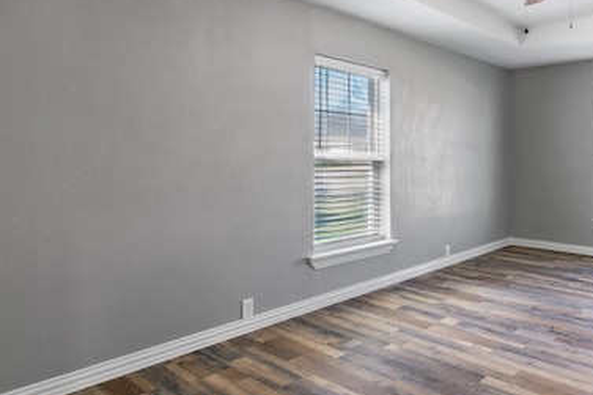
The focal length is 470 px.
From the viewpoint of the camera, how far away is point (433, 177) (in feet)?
16.0

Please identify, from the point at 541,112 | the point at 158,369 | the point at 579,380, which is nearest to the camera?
the point at 579,380

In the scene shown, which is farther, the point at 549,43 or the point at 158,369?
the point at 549,43

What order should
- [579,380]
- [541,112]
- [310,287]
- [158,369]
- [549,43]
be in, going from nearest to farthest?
[579,380] → [158,369] → [310,287] → [549,43] → [541,112]

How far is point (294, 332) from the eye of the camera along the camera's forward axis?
10.9 feet

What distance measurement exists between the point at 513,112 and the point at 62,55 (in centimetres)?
551

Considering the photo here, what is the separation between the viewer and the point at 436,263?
16.4ft

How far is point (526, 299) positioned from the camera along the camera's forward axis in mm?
3860

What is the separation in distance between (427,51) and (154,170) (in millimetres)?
3173

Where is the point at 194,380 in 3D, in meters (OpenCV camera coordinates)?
(-0.54, 0.99, 2.70)

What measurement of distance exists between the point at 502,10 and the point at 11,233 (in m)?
4.25

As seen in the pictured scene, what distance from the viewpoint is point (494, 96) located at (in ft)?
19.0

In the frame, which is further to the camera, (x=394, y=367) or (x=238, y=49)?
(x=238, y=49)

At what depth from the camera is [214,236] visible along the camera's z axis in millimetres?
3171

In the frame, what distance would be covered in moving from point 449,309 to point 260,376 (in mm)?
1748

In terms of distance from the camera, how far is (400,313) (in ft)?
12.0

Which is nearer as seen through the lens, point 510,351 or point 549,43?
point 510,351

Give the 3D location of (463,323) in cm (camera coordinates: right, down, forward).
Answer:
(124, 92, 337)

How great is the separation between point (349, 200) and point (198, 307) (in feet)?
5.35

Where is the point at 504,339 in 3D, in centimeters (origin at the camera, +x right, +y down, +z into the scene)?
(140, 95, 305)

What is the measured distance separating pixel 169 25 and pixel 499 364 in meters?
2.82

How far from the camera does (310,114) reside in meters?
3.70

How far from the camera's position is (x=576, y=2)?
154 inches
